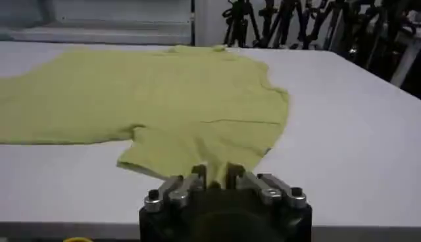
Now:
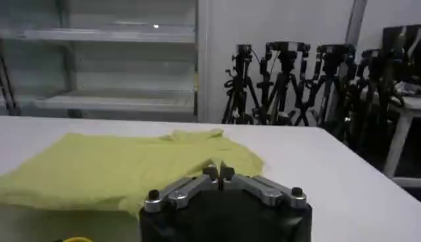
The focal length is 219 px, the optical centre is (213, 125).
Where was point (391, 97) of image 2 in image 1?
[402, 25]
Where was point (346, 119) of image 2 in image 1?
[351, 50]
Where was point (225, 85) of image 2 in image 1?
[224, 15]
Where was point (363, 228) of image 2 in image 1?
[381, 130]
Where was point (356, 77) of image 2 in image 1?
[366, 5]
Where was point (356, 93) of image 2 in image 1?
[364, 23]
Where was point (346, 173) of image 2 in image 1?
[361, 88]
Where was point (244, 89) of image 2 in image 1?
[245, 17]
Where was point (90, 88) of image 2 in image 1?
[72, 20]
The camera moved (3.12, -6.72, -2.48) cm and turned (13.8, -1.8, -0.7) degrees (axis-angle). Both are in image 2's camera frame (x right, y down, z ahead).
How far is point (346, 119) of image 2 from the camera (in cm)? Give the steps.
Match in image 1: (351, 50)
Lens distortion: small
Without the rotation = (351, 50) rotated by (-13.8, 1.8, 0.7) degrees = (354, 106)
Shift in y = 106 − 119 = -13 px
Pixels from centre = 106 − 125 = -19 px
Depth = (focal length × move down − pixels from centre × move ahead) ÷ shift = (219 × (-6.72) − (-19) × (-2.48)) ÷ (-13) = (-1471.68 − 47.12) ÷ (-13) = -1518.8 ÷ (-13) = 116.8 cm
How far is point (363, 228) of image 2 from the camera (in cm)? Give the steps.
Match in image 1: (381, 130)
Lens distortion: small
Without the rotation = (381, 130) rotated by (-13.8, 1.8, 0.7) degrees = (398, 187)
Shift in y = 187 − 228 = -41 px
Pixels from centre = 187 − 125 = 62 px
Depth = (focal length × move down − pixels from centre × move ahead) ÷ shift = (219 × (-6.72) − 62 × (-2.48)) ÷ (-41) = (-1471.68 − (-153.76)) ÷ (-41) = -1317.92 ÷ (-41) = 32.1 cm
